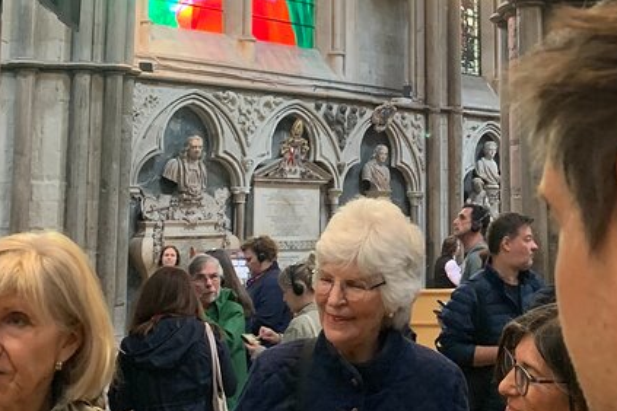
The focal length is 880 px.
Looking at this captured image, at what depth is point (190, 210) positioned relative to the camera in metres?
11.1

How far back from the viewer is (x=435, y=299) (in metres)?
4.57

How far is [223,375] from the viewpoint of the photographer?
11.3 feet

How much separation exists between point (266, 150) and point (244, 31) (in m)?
1.77

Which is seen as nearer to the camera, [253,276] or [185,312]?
[185,312]

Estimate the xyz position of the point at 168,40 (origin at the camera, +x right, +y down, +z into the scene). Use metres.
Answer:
(-1.82, -2.16, 11.64)

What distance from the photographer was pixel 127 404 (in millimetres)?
3292

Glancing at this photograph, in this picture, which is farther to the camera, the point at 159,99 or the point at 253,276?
the point at 159,99

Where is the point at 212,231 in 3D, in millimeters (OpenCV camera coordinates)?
(-1218, 324, 11286)

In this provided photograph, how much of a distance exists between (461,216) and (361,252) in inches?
159

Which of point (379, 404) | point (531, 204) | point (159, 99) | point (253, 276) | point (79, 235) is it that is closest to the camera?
point (379, 404)

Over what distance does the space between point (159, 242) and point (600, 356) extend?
1021cm

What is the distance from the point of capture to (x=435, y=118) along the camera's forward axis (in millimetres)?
13657

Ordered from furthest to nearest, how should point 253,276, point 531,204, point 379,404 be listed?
point 253,276, point 531,204, point 379,404

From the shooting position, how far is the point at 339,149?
41.7ft

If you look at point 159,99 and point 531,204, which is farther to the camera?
point 159,99

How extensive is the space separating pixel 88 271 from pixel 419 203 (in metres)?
12.1

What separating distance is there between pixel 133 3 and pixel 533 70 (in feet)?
31.8

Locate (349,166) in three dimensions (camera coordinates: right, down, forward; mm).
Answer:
(601, -566, 12925)

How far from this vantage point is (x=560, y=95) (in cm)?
58

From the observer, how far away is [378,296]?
1.93 meters

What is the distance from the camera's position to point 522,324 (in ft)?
6.10

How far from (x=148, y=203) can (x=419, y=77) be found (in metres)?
5.18
